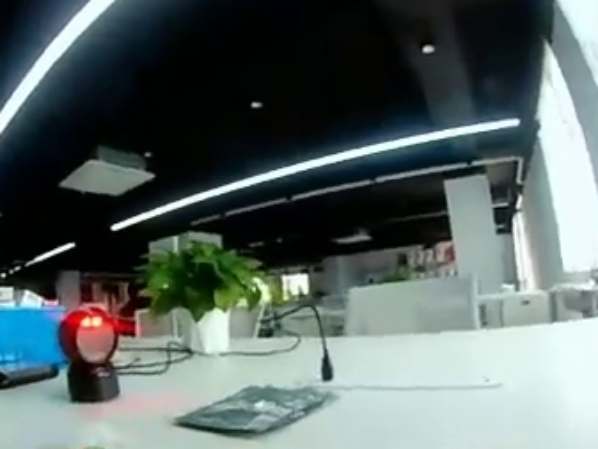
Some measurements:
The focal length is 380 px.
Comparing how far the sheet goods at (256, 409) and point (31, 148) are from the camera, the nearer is the sheet goods at (256, 409).
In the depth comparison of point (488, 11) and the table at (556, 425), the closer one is the table at (556, 425).
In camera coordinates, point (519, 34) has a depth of 2.44 m.
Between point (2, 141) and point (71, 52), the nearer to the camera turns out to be point (71, 52).
